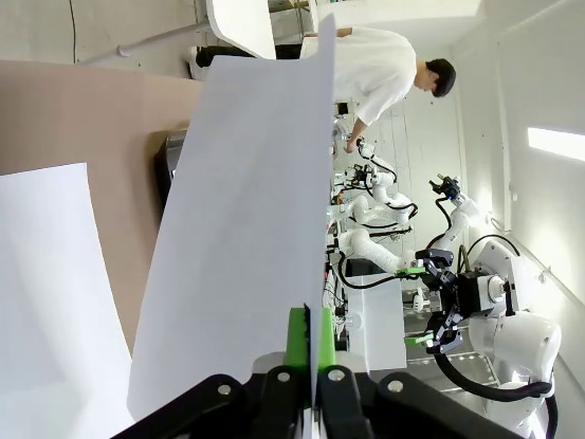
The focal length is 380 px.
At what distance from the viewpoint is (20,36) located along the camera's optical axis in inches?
41.10

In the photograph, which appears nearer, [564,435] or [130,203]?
[130,203]

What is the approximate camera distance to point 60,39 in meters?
1.269

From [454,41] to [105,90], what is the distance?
5193 mm

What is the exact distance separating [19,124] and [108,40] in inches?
68.15

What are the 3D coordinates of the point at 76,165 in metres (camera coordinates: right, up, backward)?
(-0.204, 0.050, -0.318)

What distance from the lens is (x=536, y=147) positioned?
9.819ft

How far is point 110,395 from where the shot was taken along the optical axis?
0.325 m

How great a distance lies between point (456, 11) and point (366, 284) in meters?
3.307

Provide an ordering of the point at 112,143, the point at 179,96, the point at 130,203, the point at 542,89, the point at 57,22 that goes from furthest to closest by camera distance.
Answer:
the point at 542,89
the point at 57,22
the point at 179,96
the point at 130,203
the point at 112,143

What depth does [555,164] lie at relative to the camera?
8.890 ft

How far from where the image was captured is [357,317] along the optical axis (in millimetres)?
2452

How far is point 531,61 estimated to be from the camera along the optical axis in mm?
2808

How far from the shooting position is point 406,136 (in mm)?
5075

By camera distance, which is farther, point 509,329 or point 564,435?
point 564,435

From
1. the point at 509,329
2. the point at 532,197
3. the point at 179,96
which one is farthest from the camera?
the point at 532,197

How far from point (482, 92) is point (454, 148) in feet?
3.319

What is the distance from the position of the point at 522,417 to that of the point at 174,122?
2.795 ft

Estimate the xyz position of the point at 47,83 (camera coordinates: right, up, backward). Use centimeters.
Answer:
(-21.9, 12.0, -27.5)

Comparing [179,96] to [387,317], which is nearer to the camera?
[179,96]

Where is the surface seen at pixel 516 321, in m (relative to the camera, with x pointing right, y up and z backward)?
(0.388, -0.179, -0.567)

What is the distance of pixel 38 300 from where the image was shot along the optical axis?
0.258 m

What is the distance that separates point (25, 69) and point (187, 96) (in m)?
0.326
